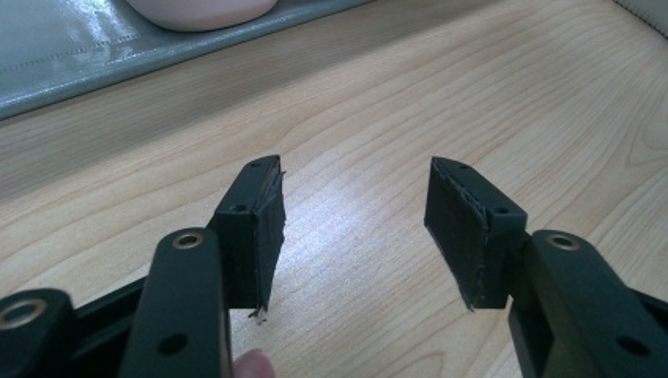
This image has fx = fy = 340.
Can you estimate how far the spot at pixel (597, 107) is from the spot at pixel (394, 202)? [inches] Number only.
7.1
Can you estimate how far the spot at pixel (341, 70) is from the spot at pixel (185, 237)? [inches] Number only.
6.5
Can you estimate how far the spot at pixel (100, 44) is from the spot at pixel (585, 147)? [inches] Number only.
11.6
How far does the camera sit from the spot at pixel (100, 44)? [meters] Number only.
0.185
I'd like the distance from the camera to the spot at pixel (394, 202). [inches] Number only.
6.7
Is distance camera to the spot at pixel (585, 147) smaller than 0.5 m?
yes
